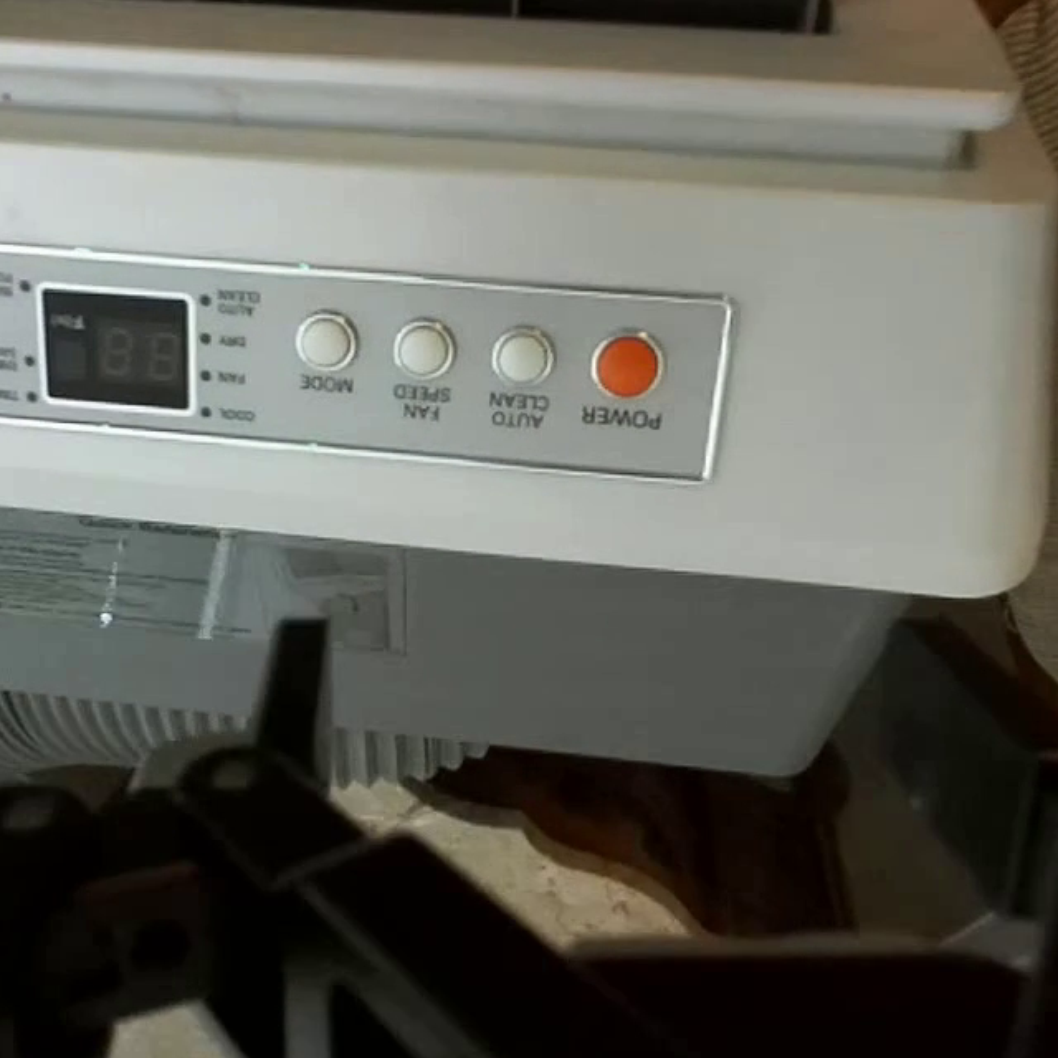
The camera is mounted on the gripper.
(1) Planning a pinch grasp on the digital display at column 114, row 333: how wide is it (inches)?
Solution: 1.6 in
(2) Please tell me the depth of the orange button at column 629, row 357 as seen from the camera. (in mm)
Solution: 307 mm
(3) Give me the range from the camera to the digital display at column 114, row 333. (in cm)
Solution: 32.1 cm
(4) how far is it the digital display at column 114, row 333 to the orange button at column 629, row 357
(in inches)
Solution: 5.3 in
